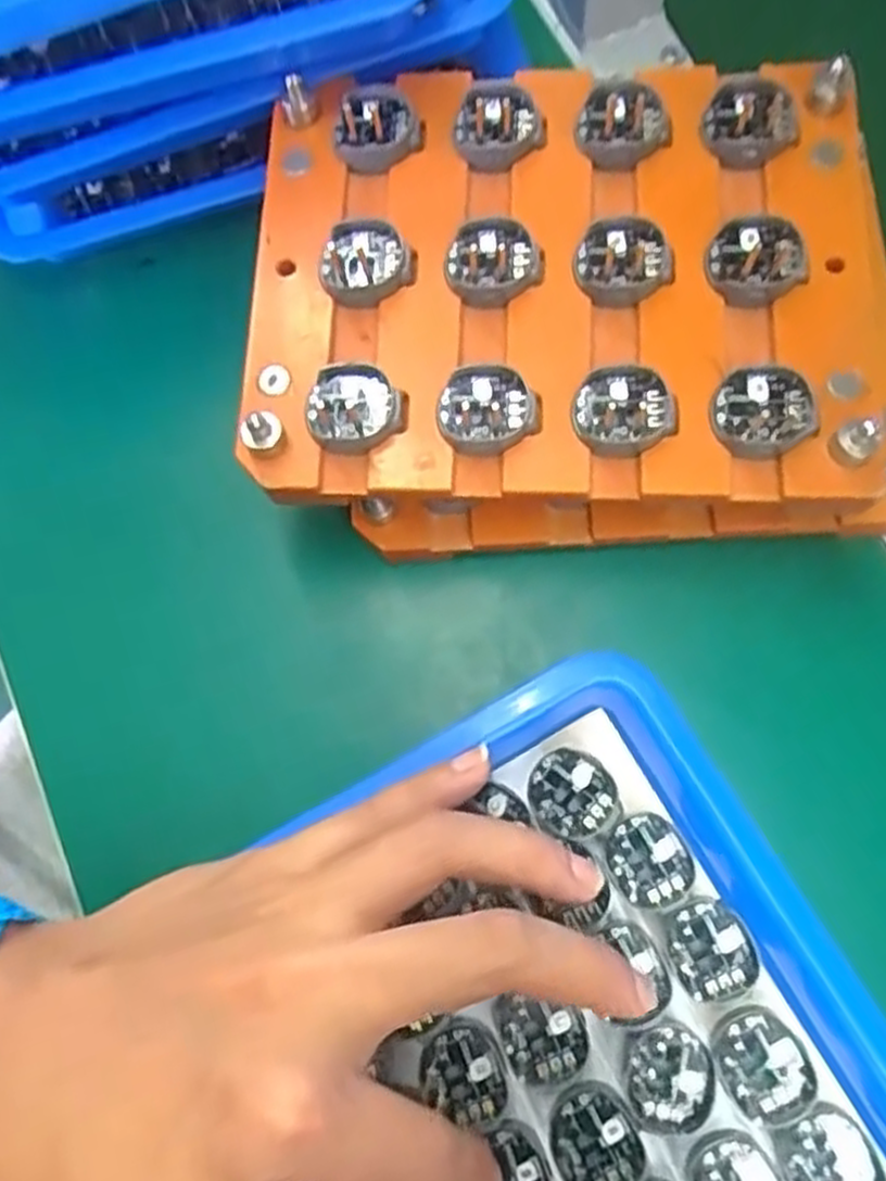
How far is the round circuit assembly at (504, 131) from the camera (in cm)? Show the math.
Edges: (453, 126), (544, 126)
Actual span: about 2.9 cm
Apparent span = 544 - 453 = 91 px
Focal length: about 840 px
Distance = focal length * actual span / apparent span = 840 * 2.9 / 91 = 26.8 cm
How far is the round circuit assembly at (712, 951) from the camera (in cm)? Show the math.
Edges: (712, 900), (712, 1001)
Actual span: about 3.0 cm
Apparent span = 1001 - 900 = 101 px
Distance = focal length * actual span / apparent span = 840 * 3.0 / 101 = 25.0 cm
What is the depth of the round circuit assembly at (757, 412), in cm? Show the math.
Edges: (709, 412), (817, 412)
Actual span: about 3.1 cm
Apparent span = 817 - 709 = 108 px
Distance = focal length * actual span / apparent span = 840 * 3.1 / 108 = 24.1 cm
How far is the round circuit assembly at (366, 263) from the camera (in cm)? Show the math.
Edges: (318, 268), (414, 268)
Actual span: about 3.0 cm
Apparent span = 414 - 318 = 96 px
Distance = focal length * actual span / apparent span = 840 * 3.0 / 96 = 26.2 cm
